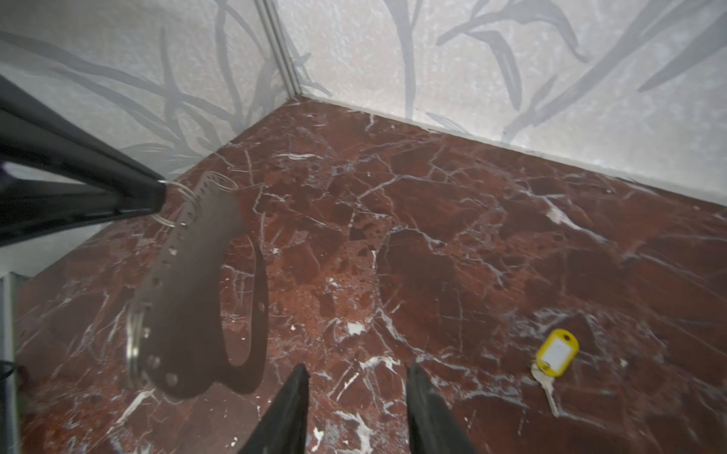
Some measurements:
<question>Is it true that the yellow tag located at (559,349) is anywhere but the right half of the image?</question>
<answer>No.</answer>
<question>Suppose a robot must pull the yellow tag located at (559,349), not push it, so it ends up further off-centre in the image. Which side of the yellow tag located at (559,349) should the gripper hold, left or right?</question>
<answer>Right.</answer>
